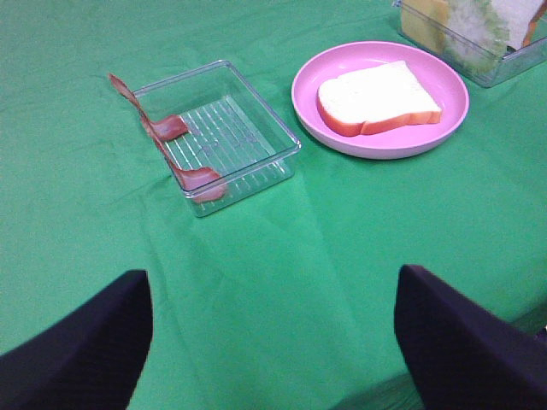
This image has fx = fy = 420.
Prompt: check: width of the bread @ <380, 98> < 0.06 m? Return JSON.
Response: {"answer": false}

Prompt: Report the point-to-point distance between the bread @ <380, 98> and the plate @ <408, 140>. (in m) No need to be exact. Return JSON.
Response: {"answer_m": 0.06}

